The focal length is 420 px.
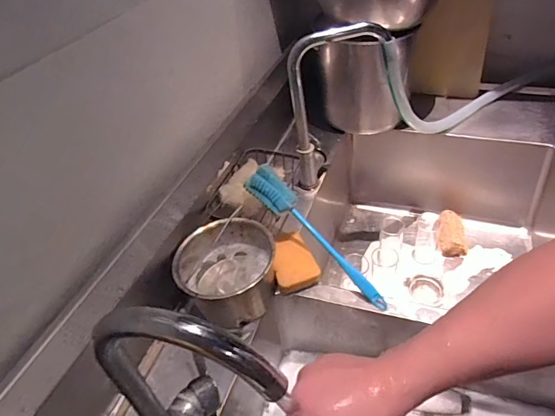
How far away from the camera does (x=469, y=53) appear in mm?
1238

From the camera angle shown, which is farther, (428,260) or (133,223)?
(428,260)

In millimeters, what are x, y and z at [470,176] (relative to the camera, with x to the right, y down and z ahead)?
(539, -87, 1120)

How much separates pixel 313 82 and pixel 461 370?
991 millimetres

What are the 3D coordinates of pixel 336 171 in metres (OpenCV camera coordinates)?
(0.176, -0.110, 1.210)

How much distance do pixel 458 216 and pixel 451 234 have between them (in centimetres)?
8.5

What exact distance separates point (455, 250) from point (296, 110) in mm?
586

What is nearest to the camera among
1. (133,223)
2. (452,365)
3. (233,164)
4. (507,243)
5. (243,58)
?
(452,365)

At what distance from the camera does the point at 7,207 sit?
54.2 centimetres

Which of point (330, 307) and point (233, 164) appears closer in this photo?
point (330, 307)

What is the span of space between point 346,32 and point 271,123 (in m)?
0.280

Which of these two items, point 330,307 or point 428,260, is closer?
point 330,307

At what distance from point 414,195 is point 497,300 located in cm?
91.2

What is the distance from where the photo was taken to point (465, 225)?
3.721 ft

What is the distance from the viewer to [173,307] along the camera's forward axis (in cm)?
74.6

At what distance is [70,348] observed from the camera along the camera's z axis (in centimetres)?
55.1

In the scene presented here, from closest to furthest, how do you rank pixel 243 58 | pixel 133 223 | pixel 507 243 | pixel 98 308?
pixel 98 308 → pixel 133 223 → pixel 243 58 → pixel 507 243

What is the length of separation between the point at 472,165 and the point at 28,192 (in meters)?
0.989

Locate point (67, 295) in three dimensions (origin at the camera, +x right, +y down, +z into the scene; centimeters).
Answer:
(-26.7, 11.0, 59.0)

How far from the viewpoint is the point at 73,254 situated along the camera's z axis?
606mm

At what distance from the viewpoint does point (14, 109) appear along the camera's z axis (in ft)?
1.720

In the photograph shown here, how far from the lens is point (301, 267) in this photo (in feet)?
2.424

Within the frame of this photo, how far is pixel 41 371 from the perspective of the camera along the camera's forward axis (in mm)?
528
